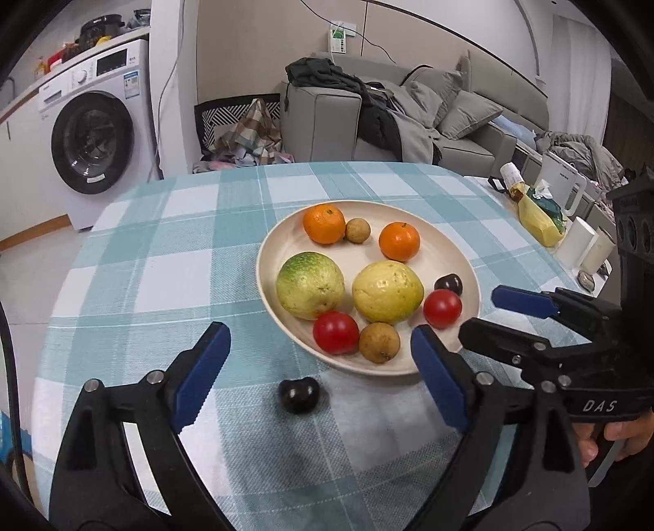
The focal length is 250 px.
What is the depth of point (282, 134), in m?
1.33
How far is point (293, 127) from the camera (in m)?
1.07
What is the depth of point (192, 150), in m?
1.09
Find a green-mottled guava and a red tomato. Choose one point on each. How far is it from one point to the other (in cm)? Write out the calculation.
Green-mottled guava: pixel (310, 285), depth ≈ 15.4 cm
Red tomato: pixel (336, 332), depth ≈ 14.8 cm
Offset across the image ≈ 3.3 cm
Depth offset = 15.4 - 14.8 = 0.6 cm
Total distance = √(offset across the image² + depth offset²) = √(3.3² + 0.6²) = 3.4 cm
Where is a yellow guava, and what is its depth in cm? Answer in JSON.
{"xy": [387, 291], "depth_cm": 15.8}
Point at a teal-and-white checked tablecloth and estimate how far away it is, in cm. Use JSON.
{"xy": [164, 262], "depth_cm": 22.0}
